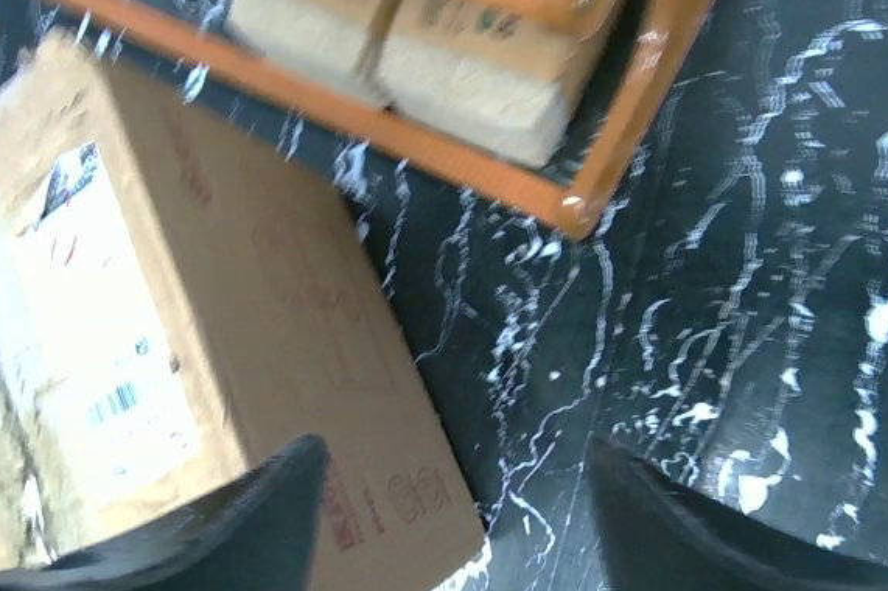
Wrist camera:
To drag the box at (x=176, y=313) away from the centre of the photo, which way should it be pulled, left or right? Left
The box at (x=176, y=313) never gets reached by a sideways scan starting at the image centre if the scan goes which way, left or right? Right
